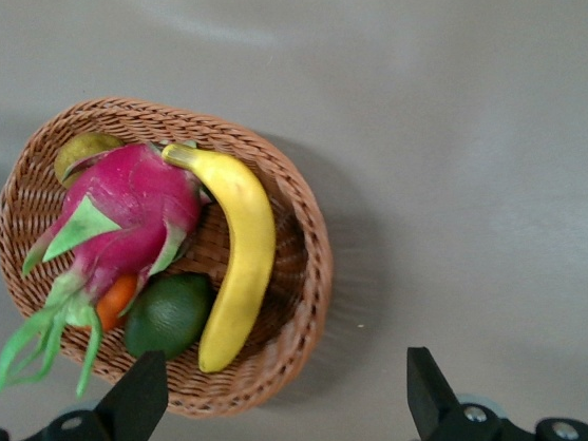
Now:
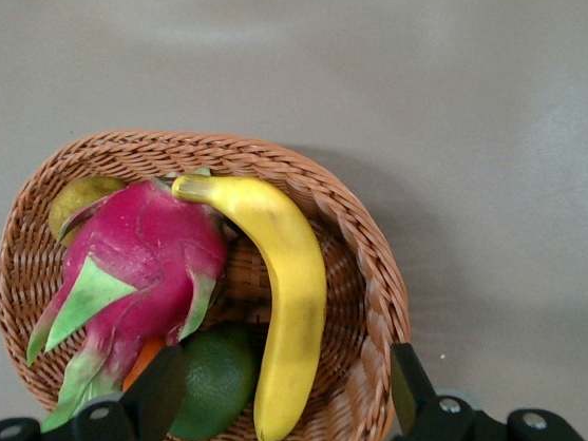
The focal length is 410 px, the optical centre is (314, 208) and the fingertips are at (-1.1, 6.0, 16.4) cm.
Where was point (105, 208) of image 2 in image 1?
[104, 160]
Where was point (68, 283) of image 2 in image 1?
[66, 214]
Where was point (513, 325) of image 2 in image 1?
[419, 306]
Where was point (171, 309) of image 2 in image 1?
[146, 250]
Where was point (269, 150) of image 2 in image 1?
[246, 135]
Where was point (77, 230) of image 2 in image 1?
[79, 175]
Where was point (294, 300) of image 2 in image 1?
[245, 259]
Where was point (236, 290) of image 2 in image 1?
[204, 248]
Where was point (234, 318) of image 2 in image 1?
[198, 270]
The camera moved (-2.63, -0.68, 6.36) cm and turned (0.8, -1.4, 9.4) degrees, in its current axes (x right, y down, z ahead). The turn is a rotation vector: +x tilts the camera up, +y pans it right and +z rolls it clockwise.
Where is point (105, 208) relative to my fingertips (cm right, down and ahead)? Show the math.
Match in image 1: (104, 160)
Lens distortion: small
With the camera's turn undone = (104, 160) rotated by (-0.8, 1.4, -9.4) degrees = (112, 200)
Parallax in y = 200 - 208 = -8 px, too small to triangulate
Estimated depth ~ 26.6 cm
Right of the camera = (x - centre x) * depth / focal length = (105 - 314) * 26.6 / 410 = -13.6 cm
Down from the camera = (y - centre y) * depth / focal length = (208 - 208) * 26.6 / 410 = 0.0 cm
From the fingertips = (right, down, depth) - fingertips = (-13.6, 0.0, 26.6) - (-1.1, 6.0, 16.4) = (-12.5, -6.0, 10.2) cm
Between the fingers? no
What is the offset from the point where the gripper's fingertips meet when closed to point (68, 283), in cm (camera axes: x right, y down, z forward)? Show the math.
Match in image 1: (66, 214)
Lens distortion: small
With the camera's turn undone = (66, 214) rotated by (-0.8, 1.4, -9.4) degrees = (84, 259)
Parallax in y = 259 - 283 = -24 px
Pixels from centre = 259 - 208 = 51 px
Depth = (focal length * move down - pixels from centre * move ahead) / parallax = (410 * (-0.68) - 51 * 6.36) / (-24) = (-278.8 - 324.36) / (-24) = -603.16 / (-24) = 25.1 cm
Right of the camera = (x - centre x) * depth / focal length = (68 - 314) * 25.1 / 410 = -15.1 cm
Down from the camera = (y - centre y) * depth / focal length = (283 - 208) * 25.1 / 410 = 4.6 cm
From the fingertips = (right, down, depth) - fingertips = (-15.1, 4.6, 25.1) - (-1.1, 6.0, 16.4) = (-14.0, -1.4, 8.7) cm
Between the fingers? no
